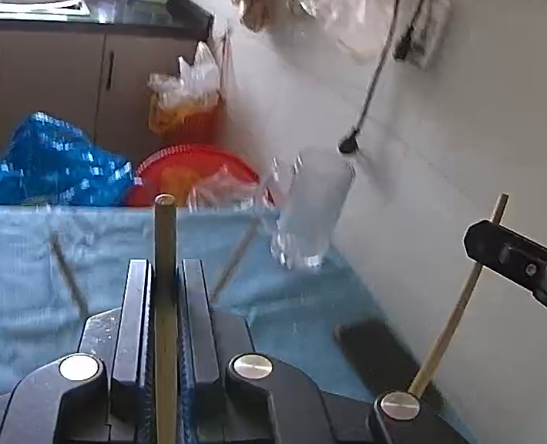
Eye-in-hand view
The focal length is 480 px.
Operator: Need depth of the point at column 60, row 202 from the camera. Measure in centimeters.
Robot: 76.7 cm.
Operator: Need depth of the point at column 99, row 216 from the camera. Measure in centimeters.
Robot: 64.0 cm.
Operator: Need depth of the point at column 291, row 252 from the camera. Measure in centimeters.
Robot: 67.5 cm.
